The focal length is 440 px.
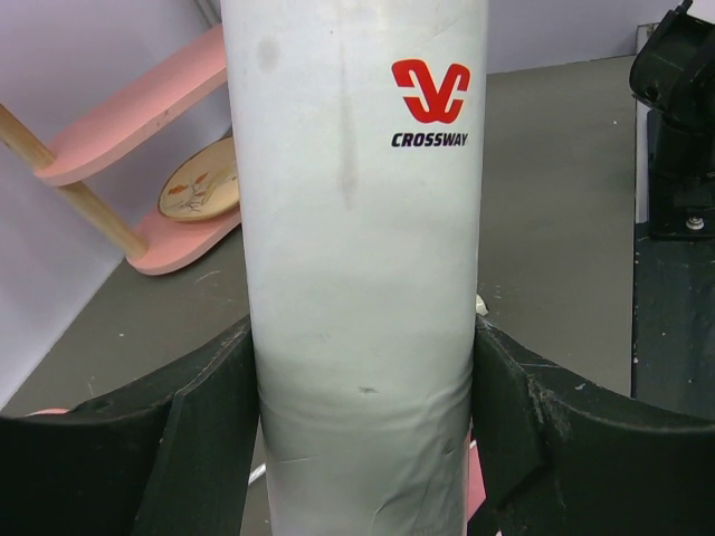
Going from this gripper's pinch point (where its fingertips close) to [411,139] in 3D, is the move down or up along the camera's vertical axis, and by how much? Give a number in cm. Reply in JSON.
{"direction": "up", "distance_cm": 4.5}

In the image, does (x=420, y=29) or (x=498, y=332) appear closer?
(x=420, y=29)

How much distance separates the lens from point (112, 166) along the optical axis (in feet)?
2.35

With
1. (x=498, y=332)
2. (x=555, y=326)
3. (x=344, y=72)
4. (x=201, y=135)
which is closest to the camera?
(x=344, y=72)

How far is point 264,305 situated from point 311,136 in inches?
1.60

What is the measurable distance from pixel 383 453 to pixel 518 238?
1.326ft

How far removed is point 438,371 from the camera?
0.337ft

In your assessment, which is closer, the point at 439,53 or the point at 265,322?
the point at 439,53

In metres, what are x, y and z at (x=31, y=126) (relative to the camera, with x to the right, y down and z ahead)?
(-0.469, -0.201, 0.610)

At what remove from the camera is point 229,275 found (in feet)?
1.92

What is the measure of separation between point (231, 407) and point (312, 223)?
0.165 ft

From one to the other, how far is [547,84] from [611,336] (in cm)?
41.7

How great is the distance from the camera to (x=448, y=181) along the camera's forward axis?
0.09 m

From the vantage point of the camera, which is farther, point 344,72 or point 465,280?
point 465,280

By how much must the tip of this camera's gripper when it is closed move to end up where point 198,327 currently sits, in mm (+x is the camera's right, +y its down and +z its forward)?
(-205, 54, 390)

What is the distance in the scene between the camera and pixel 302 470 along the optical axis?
10.9cm

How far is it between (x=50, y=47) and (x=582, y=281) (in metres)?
0.77

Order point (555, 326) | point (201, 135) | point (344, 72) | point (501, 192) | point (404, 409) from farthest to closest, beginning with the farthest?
point (201, 135) > point (501, 192) > point (555, 326) > point (404, 409) > point (344, 72)

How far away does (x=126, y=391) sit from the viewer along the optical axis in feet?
0.28

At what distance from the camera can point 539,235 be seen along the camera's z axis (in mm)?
458

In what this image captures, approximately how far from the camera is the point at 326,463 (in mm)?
105

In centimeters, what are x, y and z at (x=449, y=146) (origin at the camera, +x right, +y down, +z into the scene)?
(1.8, -2.5, 9.0)

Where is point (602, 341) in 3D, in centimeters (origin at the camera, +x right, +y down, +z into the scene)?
(20.3, 6.1, 36.6)

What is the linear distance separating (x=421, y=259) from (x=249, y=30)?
0.187 feet

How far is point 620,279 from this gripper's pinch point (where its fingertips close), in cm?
34.1

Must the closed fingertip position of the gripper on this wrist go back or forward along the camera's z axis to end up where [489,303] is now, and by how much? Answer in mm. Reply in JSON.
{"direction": "forward", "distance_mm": 277}

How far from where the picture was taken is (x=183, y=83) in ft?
1.78
